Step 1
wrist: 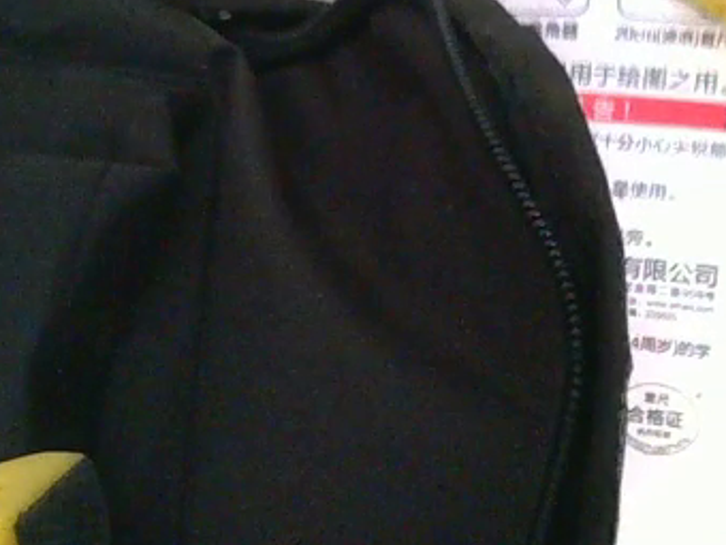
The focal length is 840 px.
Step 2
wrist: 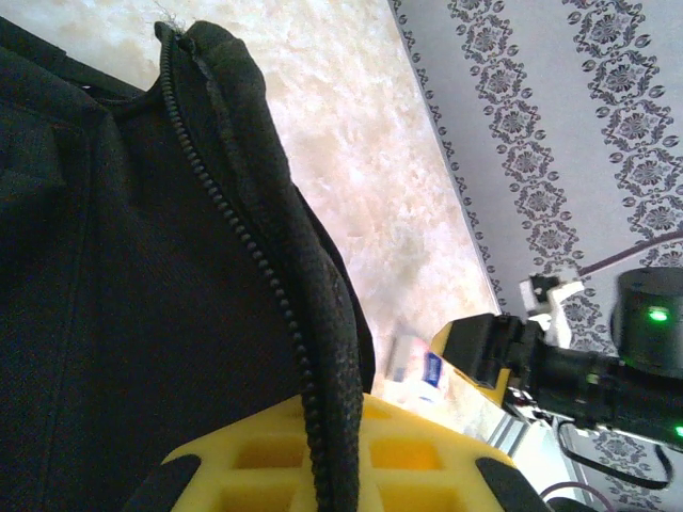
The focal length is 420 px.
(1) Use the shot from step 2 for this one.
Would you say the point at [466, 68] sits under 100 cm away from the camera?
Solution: yes
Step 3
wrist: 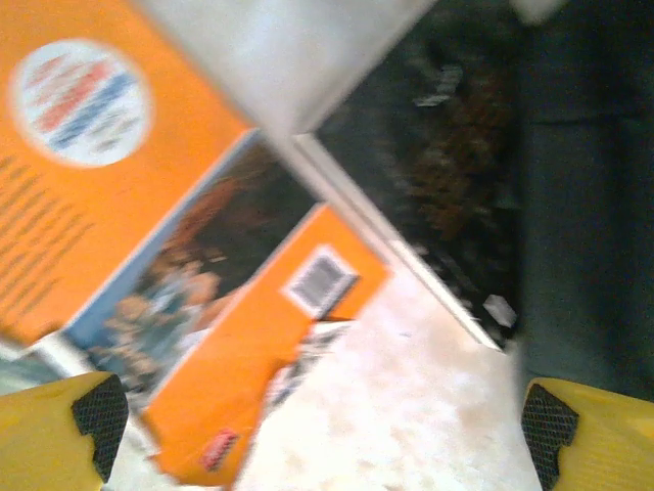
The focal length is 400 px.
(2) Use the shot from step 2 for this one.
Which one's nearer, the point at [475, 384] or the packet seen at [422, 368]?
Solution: The point at [475, 384] is closer to the camera.
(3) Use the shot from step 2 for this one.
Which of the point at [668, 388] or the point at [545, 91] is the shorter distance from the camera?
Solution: The point at [668, 388], I think.
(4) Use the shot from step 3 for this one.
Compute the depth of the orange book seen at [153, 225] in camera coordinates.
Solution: It's roughly 18.6 cm from the lens.
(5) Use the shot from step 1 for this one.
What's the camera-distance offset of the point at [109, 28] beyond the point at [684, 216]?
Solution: The point at [109, 28] is farther by 9.9 cm.
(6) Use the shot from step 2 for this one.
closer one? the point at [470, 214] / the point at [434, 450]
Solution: The point at [434, 450] is closer.
